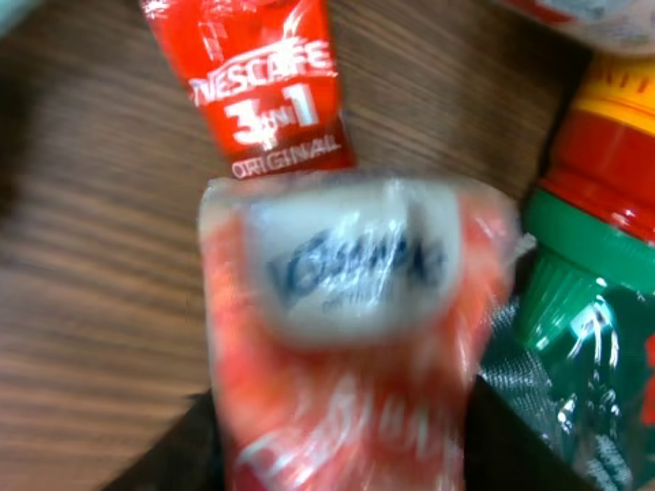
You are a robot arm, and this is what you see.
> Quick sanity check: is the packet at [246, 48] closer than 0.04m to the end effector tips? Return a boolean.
False
